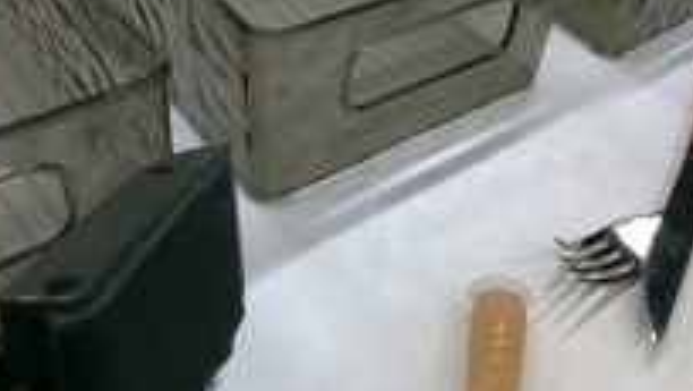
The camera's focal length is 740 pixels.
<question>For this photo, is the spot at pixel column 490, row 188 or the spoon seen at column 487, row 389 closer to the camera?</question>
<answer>The spoon seen at column 487, row 389</answer>
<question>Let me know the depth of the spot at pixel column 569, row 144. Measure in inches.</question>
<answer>12.3 in</answer>
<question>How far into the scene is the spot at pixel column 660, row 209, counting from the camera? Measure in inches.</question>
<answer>11.3 in</answer>
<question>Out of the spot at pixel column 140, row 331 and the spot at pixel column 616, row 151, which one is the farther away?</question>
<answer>The spot at pixel column 616, row 151</answer>
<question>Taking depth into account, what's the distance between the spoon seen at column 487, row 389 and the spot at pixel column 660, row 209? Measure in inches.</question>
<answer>4.9 in</answer>
